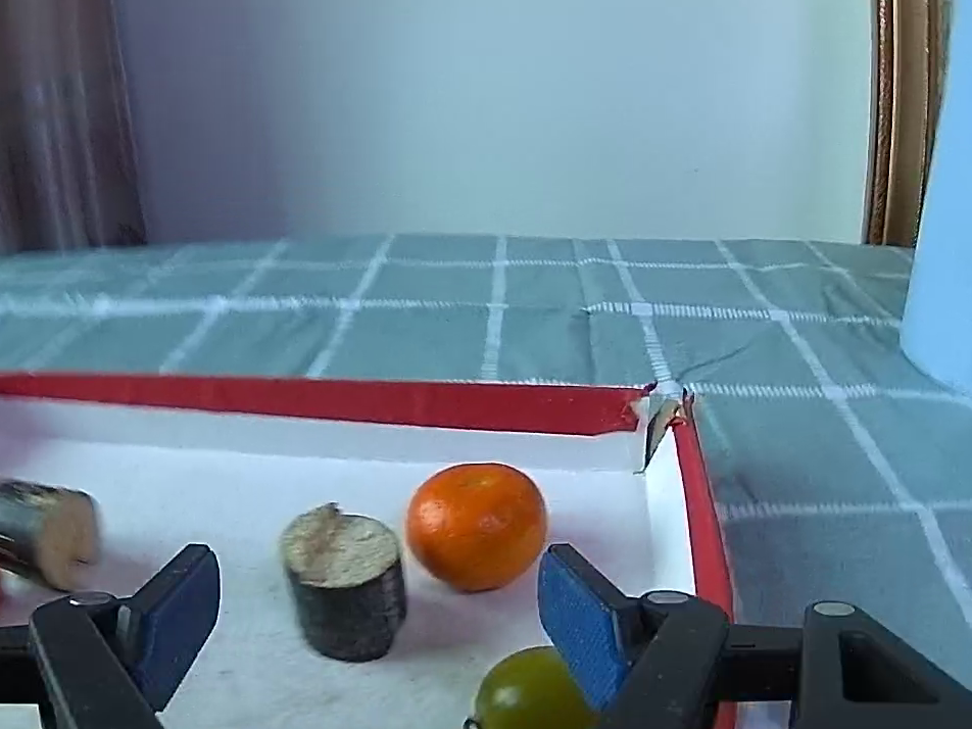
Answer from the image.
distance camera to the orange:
22 centimetres.
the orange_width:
4 centimetres.
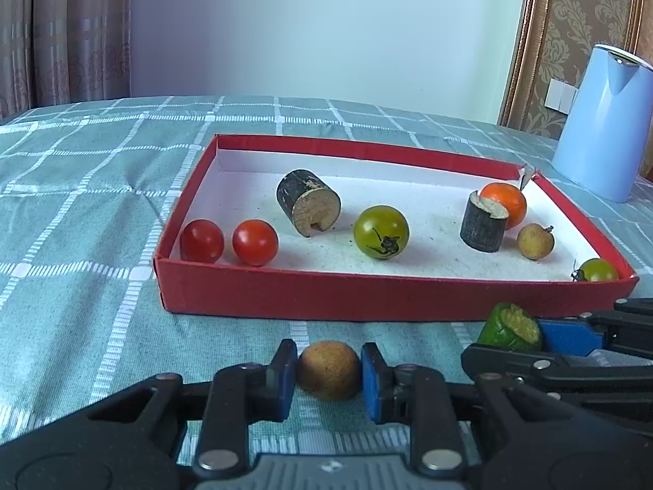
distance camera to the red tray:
17 centimetres.
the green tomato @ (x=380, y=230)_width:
3 centimetres.
